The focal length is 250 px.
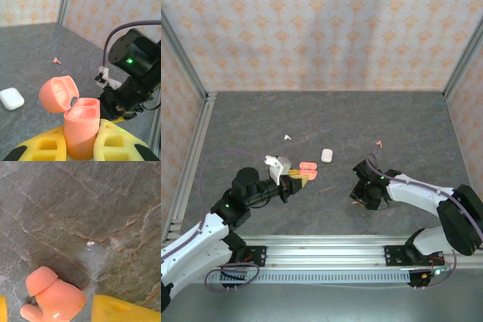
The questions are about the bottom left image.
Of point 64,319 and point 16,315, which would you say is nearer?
point 64,319

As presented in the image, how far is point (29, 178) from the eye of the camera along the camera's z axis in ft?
0.263

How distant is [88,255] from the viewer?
0.092 meters

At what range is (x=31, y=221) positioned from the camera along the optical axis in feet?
0.292

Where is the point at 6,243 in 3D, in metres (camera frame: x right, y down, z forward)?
(-0.029, 0.001, 0.096)

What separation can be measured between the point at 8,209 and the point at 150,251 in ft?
0.166

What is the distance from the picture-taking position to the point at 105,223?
8.4 cm

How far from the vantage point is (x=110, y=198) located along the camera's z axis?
0.079 metres

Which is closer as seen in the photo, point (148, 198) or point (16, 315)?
point (148, 198)

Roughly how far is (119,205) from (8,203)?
0.038m

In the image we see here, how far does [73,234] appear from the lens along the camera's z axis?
8.8 centimetres

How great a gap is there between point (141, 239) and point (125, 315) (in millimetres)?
24

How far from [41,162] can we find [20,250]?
0.037 meters

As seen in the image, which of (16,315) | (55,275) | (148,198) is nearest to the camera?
(148,198)

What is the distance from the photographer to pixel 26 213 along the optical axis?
88mm

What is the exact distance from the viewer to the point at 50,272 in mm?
96

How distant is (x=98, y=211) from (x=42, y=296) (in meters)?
0.039

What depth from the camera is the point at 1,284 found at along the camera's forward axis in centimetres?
10.9

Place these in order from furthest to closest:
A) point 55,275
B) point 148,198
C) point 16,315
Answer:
point 16,315
point 55,275
point 148,198

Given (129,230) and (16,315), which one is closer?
(129,230)

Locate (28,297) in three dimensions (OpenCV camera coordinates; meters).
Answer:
(-0.022, 0.024, 0.109)

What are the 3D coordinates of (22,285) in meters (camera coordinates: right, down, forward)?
(-0.024, 0.018, 0.106)
